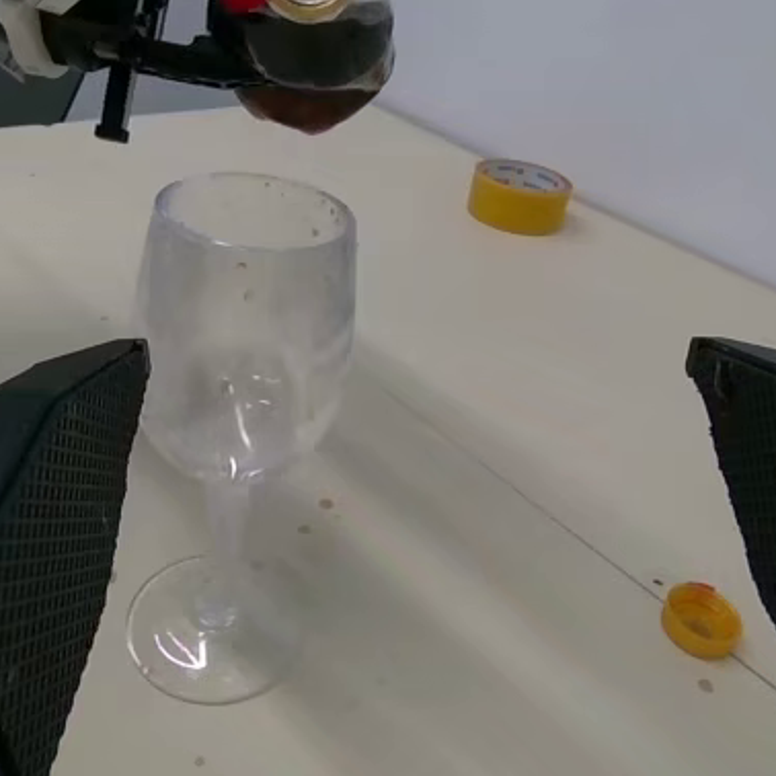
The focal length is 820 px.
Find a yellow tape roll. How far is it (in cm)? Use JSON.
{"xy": [518, 196], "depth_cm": 69.0}
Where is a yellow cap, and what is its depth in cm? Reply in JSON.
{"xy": [701, 621], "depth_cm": 33.5}
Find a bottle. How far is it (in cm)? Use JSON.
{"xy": [298, 1], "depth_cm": 27.2}
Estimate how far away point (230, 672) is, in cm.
29.2
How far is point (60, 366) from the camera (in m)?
0.085
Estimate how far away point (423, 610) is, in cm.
32.8
